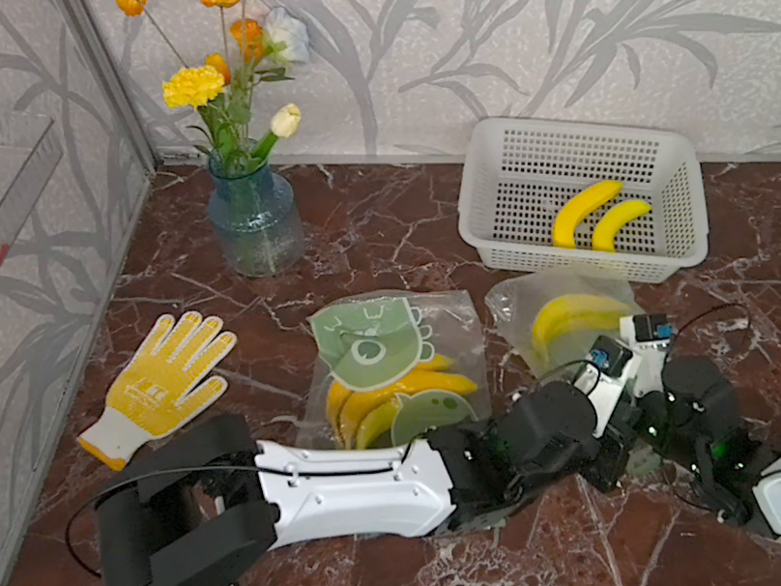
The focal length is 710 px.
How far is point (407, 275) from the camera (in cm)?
108.6
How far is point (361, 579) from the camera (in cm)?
81.3
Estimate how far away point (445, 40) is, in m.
1.09
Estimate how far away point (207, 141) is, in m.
0.93
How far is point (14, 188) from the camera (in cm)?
71.1
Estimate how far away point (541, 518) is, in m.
0.85
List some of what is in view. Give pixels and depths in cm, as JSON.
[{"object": "yellow work glove", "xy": [169, 381], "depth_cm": 95.8}, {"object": "blue glass vase", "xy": [254, 219], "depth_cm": 100.3}, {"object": "artificial flower bouquet", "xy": [220, 90], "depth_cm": 87.9}]
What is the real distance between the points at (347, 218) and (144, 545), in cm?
73.9
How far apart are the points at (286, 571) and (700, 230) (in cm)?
69.6
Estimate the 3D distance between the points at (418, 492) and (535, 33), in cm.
74.7
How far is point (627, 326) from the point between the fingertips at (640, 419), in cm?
10.3
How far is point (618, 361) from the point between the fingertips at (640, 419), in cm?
14.0
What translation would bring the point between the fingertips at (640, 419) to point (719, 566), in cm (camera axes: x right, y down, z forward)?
10.2, 18.1, 4.2
